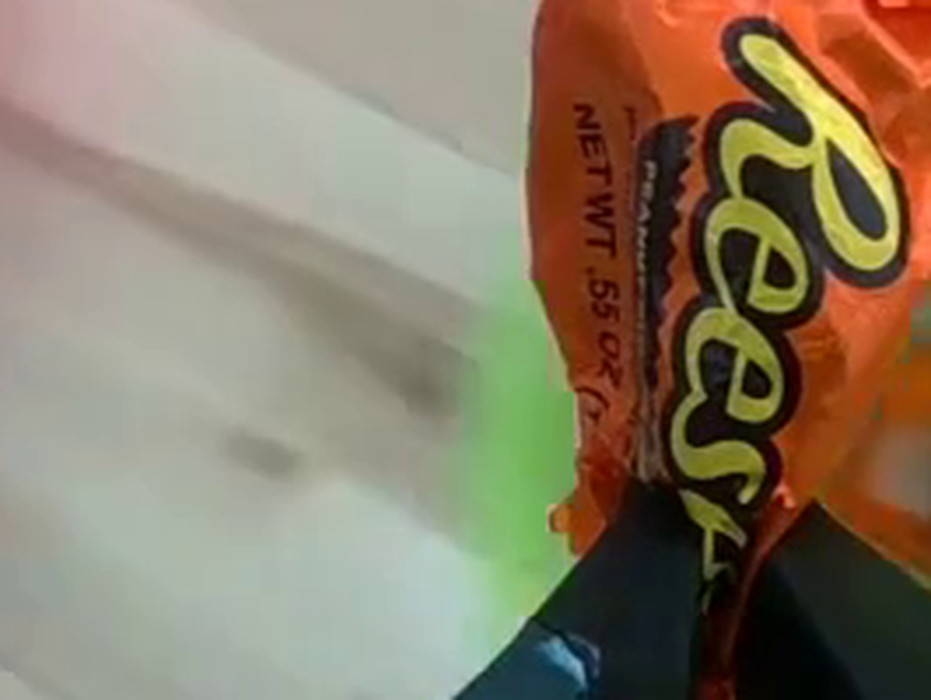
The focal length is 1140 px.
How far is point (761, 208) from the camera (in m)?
0.089
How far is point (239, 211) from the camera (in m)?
0.298
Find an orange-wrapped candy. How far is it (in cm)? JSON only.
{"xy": [782, 19], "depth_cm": 9.2}
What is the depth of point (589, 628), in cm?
7.3
